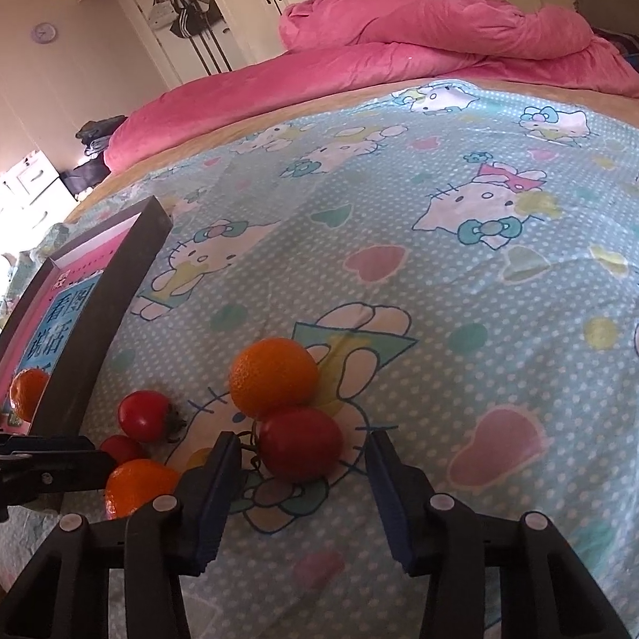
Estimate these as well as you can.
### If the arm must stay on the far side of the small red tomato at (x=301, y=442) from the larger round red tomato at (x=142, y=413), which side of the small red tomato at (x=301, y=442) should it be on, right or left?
right

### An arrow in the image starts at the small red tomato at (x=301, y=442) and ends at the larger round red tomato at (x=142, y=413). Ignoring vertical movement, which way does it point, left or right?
left

